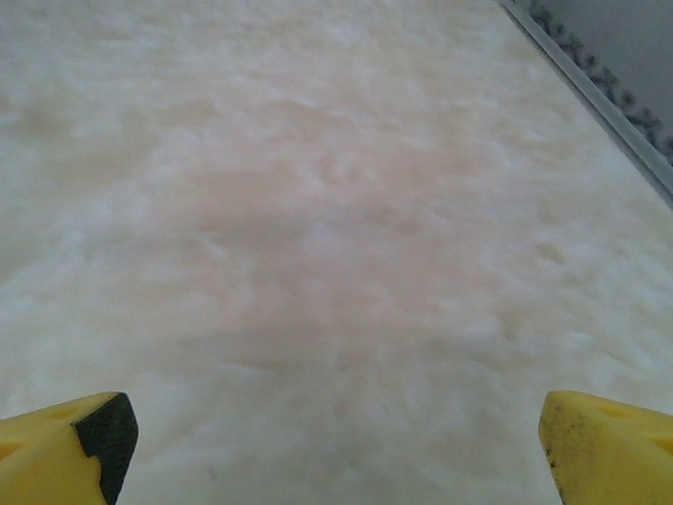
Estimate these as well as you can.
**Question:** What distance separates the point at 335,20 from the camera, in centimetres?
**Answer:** 32.8

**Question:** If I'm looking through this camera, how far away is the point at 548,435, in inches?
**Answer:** 3.6

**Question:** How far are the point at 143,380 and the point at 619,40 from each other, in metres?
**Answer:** 0.426

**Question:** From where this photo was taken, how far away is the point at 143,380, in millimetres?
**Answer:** 153

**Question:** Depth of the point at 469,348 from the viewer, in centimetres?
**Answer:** 16.7

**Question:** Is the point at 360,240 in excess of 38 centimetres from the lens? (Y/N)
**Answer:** N

